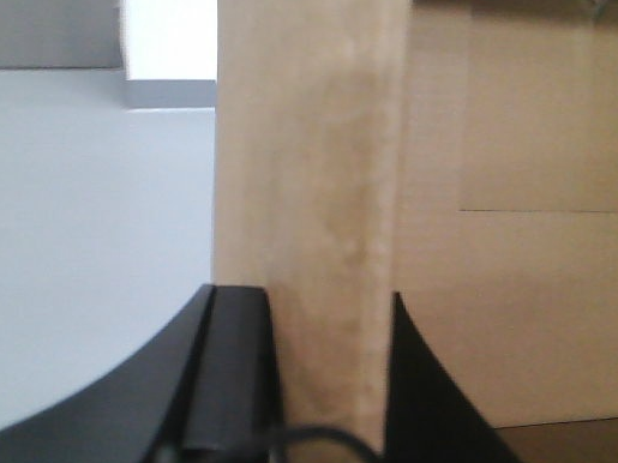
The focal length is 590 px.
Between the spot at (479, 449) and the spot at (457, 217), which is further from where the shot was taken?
spot at (457, 217)
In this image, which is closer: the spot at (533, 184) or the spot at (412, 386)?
spot at (412, 386)
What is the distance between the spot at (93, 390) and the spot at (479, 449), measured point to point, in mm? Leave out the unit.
47
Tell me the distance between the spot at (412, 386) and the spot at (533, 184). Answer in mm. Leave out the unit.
303
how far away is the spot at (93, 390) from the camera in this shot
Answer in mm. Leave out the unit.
75
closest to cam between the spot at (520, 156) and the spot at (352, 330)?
spot at (352, 330)
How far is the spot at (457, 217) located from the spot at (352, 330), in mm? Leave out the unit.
285
